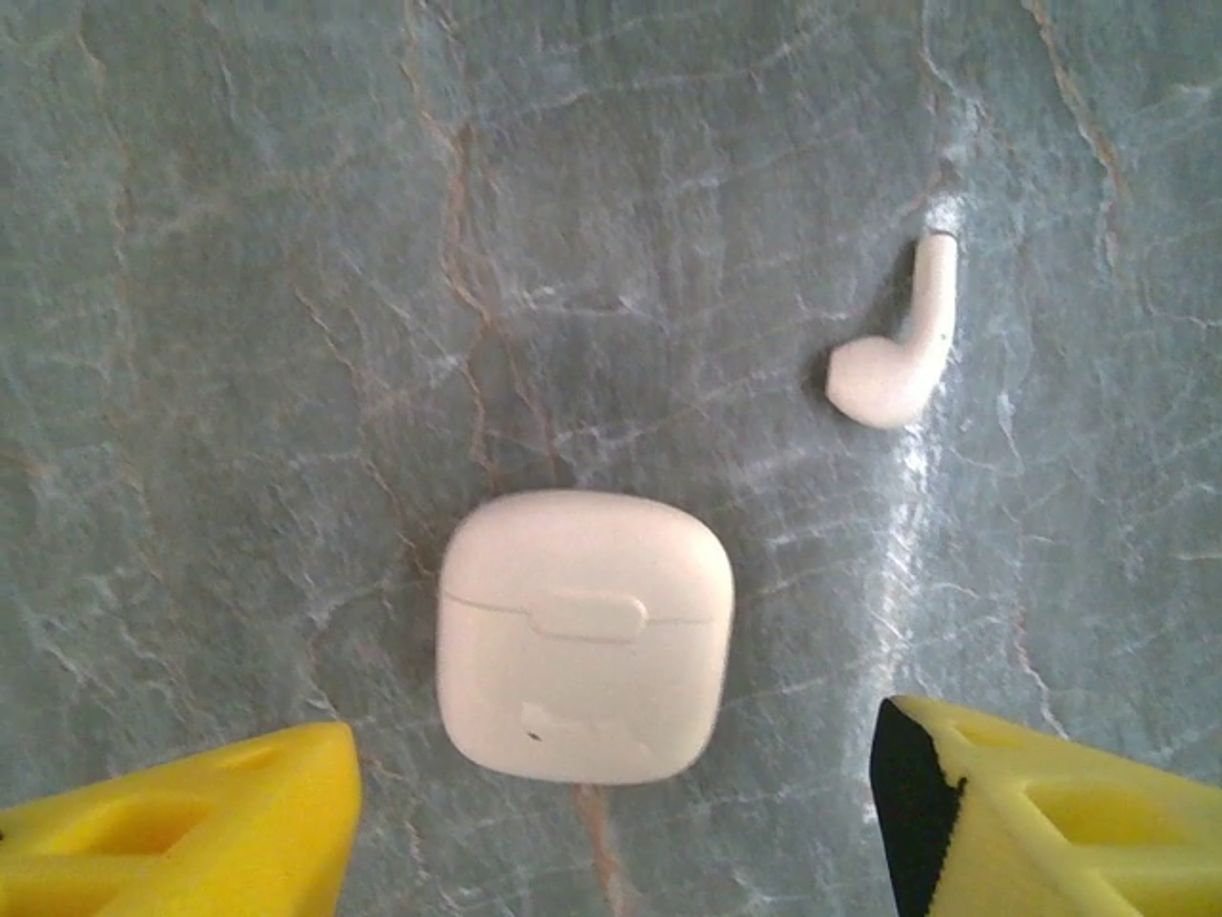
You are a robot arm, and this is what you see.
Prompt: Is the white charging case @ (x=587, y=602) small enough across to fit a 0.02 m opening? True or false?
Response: false

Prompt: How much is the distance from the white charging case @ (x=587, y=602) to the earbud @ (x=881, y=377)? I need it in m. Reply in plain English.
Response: Close to 0.058 m.

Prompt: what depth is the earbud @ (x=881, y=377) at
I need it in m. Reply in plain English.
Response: About 0.119 m.

